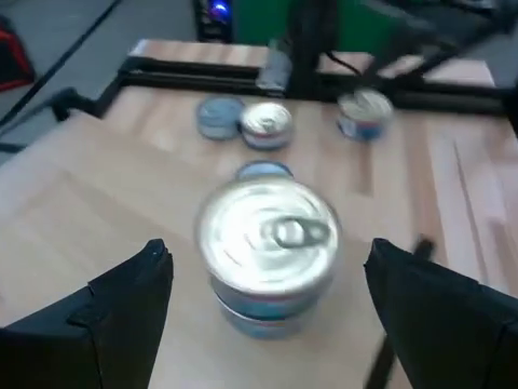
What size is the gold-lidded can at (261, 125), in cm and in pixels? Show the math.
Actual size ≈ 8.4 cm
Endpoints: (241, 125), (292, 125)
Apparent size = 292 − 241 = 51 px
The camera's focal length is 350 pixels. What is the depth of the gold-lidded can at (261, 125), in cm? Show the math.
Depth = focal length × actual size / apparent size = 350 × 8.4 / 51 = 57.6 cm
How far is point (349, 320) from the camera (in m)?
0.25
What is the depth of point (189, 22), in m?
2.83
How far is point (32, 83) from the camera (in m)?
2.41
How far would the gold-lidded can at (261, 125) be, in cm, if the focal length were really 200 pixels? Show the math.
Depth = focal length × actual size / apparent size = 200 × 8.4 / 51 = 32.9 cm
